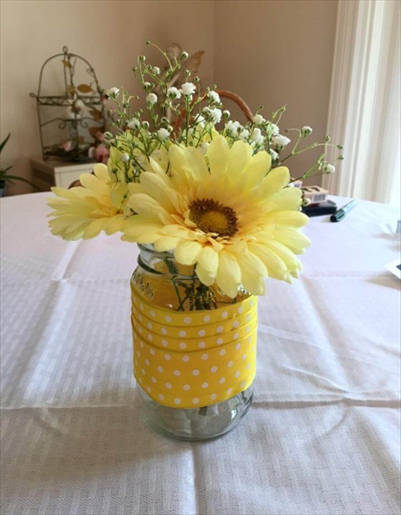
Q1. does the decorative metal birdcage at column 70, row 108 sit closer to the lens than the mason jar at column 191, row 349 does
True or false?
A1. false

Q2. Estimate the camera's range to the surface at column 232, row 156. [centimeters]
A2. I'd estimate 46.9 centimeters.

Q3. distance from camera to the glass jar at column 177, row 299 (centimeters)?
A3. 52.8 centimeters from the camera.

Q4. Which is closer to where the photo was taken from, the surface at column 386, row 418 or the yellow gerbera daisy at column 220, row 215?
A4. It looks like the yellow gerbera daisy at column 220, row 215 is nearer.

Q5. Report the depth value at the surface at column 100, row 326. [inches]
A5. Estimated at 29.0 inches.

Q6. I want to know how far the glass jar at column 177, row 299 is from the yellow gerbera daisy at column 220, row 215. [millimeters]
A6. It's about 83 millimeters.

